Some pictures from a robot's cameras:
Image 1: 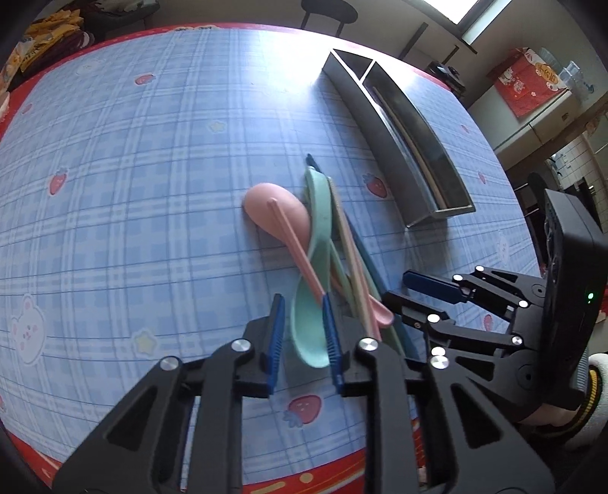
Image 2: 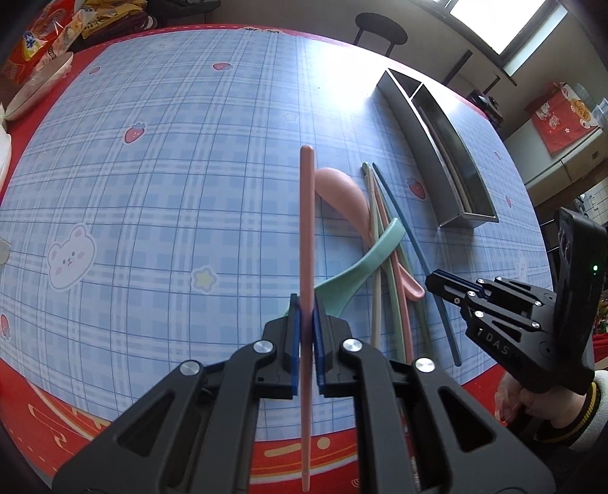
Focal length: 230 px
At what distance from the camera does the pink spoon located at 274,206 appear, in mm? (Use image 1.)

154

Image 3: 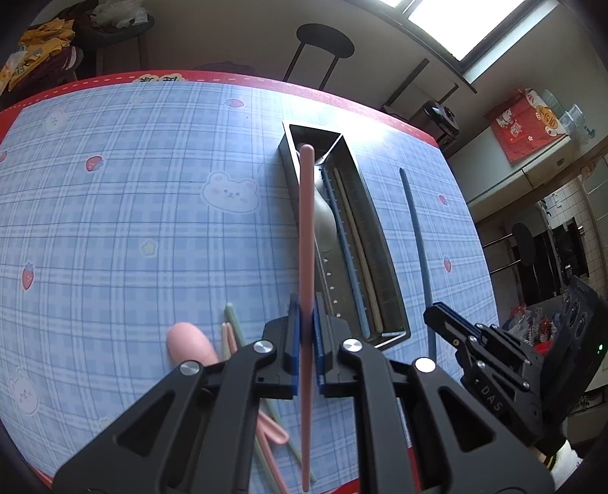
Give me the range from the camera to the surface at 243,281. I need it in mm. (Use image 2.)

167

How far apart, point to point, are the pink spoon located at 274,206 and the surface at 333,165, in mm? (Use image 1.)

95

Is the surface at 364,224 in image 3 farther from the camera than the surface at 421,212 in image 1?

Yep

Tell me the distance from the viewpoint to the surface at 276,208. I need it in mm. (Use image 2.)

194

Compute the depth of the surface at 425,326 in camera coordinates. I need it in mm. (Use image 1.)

134

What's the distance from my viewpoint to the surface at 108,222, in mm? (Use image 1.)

134

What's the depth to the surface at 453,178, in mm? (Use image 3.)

523

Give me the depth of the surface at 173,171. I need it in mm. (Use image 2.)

179

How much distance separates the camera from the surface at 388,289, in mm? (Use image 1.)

192

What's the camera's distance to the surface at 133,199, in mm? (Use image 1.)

147

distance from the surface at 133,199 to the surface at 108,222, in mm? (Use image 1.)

28

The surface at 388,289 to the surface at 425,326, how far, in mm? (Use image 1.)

61

